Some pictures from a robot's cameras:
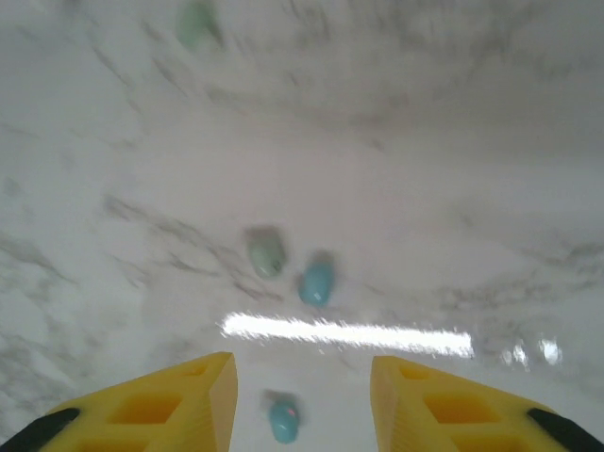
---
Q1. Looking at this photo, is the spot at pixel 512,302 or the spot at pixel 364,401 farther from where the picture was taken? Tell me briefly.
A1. Probably the spot at pixel 364,401.

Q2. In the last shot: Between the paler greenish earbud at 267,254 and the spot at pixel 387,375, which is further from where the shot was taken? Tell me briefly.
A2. The paler greenish earbud at 267,254, by depth.

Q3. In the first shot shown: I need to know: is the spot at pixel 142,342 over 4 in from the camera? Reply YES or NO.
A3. YES

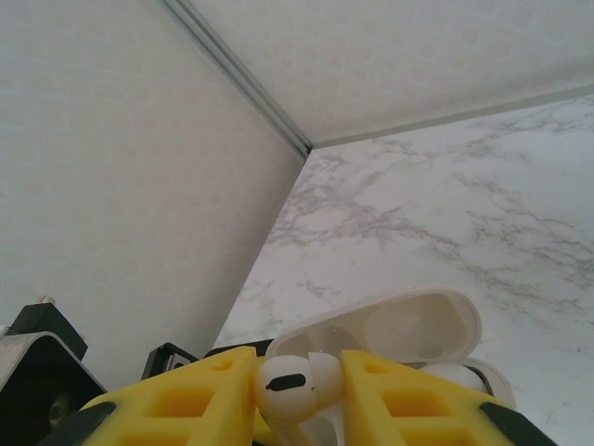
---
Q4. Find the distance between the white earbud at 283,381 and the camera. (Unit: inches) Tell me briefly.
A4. Depth: 3.5 in.

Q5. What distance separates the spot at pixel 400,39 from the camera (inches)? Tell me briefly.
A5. 22.2 in or so.

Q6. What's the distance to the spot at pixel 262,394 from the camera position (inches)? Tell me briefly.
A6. About 3.4 in.

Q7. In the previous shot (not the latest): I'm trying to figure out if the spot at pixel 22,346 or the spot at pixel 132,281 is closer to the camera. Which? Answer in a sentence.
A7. The spot at pixel 132,281 is closer.

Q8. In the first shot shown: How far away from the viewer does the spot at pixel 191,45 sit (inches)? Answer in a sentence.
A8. It's about 7.2 in away.

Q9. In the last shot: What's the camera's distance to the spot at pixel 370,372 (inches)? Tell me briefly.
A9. 3.1 in from the camera.

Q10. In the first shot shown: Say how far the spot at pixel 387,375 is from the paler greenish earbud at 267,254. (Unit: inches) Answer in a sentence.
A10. My estimate is 4.6 in.

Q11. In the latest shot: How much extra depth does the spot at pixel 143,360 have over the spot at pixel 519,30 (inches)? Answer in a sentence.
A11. It's 6.5 in farther away.

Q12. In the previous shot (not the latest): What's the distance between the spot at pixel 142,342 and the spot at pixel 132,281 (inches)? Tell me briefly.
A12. Close to 1.7 in.

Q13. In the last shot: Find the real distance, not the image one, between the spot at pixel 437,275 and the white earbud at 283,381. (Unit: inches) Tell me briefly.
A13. About 16.8 in, straight-line.

